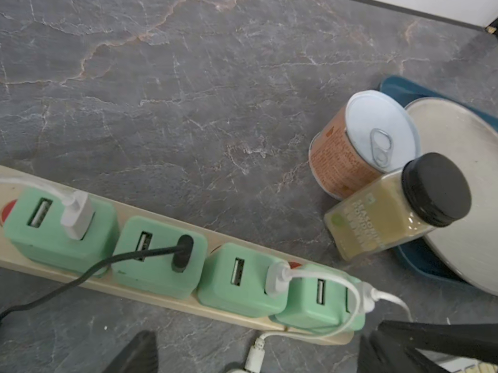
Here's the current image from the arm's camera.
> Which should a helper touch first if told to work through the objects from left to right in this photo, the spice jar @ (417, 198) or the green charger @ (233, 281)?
the green charger
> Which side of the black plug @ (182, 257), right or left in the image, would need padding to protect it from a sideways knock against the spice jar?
right
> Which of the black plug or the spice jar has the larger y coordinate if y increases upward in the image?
the spice jar
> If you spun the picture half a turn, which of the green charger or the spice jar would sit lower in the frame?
the spice jar
